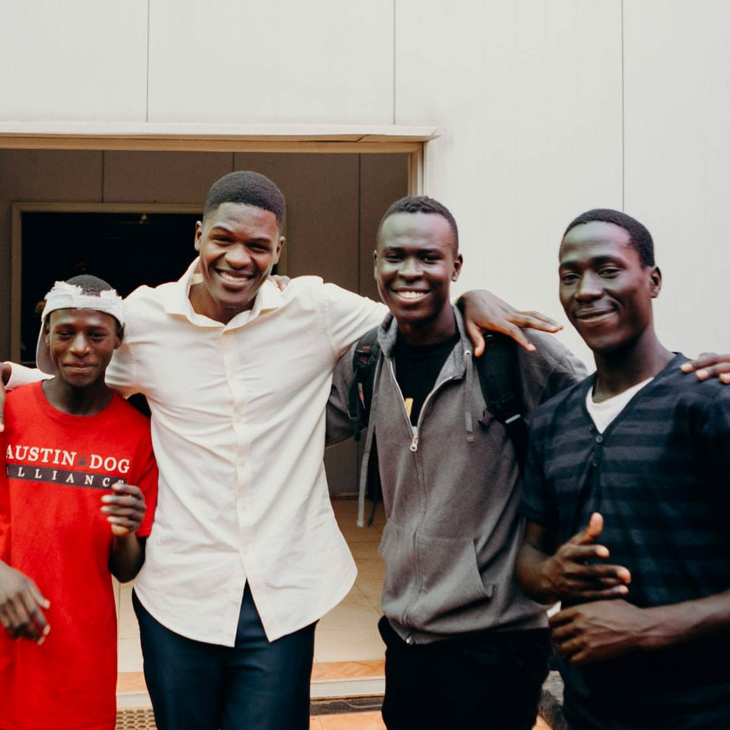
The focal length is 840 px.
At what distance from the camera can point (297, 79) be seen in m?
4.29

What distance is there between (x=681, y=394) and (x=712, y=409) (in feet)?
0.28

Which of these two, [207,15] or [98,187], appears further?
[98,187]

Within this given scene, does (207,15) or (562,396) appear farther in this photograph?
(207,15)

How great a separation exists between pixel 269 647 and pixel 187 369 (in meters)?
0.88

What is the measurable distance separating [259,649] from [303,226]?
712 cm

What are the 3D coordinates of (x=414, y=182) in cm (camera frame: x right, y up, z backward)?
(27, 100, -461)

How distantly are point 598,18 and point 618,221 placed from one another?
9.35 feet

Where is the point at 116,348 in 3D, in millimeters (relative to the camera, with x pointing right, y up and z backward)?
(-802, 53, -2705)

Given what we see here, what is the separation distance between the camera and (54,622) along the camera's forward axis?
2469 millimetres

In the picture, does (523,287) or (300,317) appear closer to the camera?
(300,317)

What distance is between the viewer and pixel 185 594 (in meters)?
2.50

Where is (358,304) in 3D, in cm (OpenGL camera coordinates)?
(-2, 20, -281)

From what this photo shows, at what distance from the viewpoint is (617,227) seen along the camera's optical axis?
2.10 m

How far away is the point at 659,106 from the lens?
4.52 m

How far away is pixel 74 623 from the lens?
97.7 inches

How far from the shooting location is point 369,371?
2.61 meters

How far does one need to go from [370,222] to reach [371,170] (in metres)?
0.57

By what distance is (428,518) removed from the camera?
2.41 m

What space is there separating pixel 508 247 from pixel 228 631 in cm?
269

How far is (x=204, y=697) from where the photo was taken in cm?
250

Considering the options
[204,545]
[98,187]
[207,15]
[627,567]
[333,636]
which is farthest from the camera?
[98,187]

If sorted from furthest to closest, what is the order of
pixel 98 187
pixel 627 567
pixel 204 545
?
pixel 98 187 > pixel 204 545 > pixel 627 567
